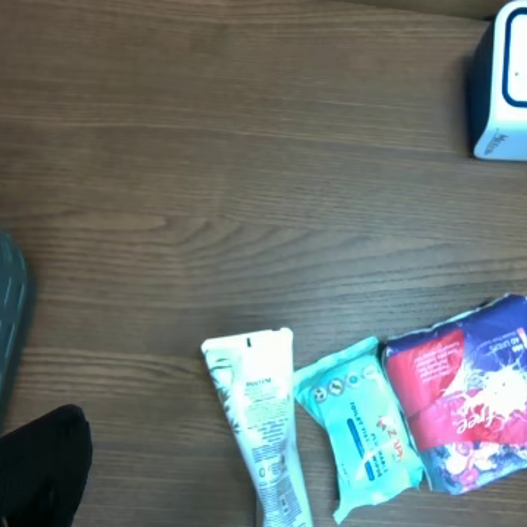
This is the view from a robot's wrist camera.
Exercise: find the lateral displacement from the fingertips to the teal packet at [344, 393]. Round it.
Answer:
Probably 1 cm right.
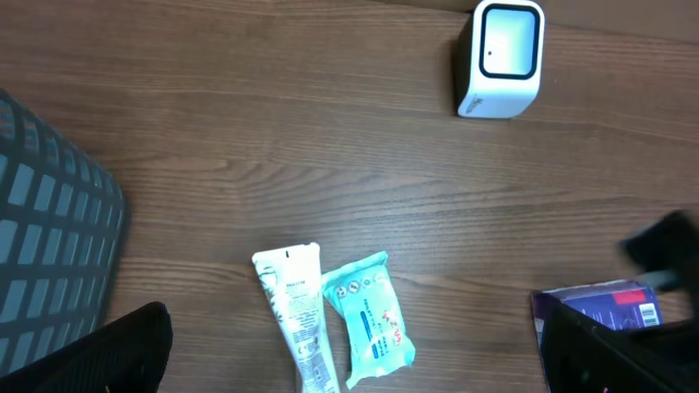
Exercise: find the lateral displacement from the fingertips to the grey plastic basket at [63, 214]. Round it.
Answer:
Probably 22 cm left.
